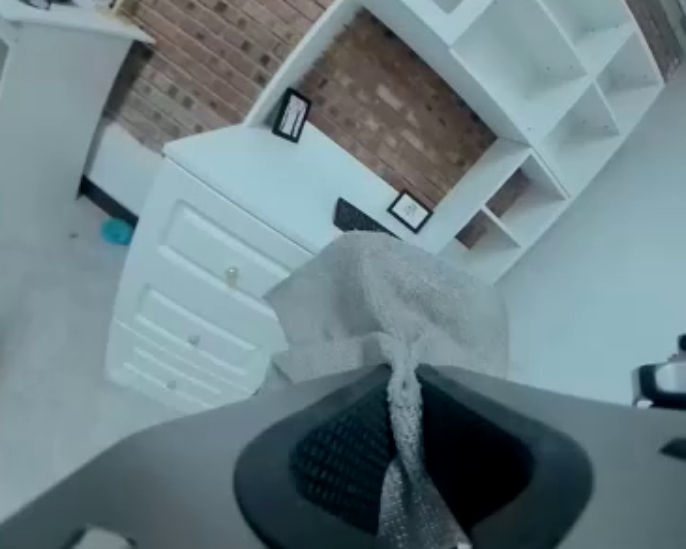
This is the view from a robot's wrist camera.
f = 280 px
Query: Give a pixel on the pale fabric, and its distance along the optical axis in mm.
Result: <394, 313>, 127 mm
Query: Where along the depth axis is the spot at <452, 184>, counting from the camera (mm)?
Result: 1086 mm
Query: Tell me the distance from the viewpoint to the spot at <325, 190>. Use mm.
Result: 747 mm
